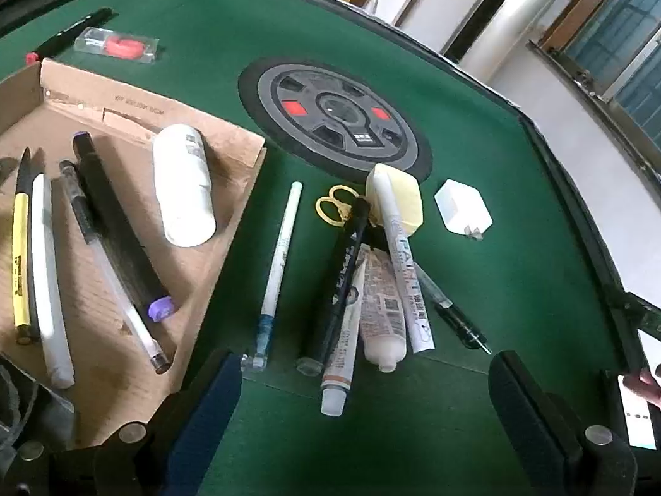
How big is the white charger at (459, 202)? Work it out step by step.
True size ≈ 6.5 cm
Endpoints: (448, 179), (476, 239)
Apparent size = √((476 − 448)² + (239 − 179)²) = 66 px
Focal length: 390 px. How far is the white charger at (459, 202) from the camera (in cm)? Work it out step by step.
Distance from the camera = focal length × true size / apparent size = 390 × 6.5 / 66 = 38.4 cm
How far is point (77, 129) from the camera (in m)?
0.214
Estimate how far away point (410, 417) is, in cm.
21.9
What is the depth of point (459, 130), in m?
0.547
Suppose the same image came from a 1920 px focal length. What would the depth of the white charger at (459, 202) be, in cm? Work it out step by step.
Distance from the camera = focal length × true size / apparent size = 1920 × 6.5 / 66 = 189.1 cm
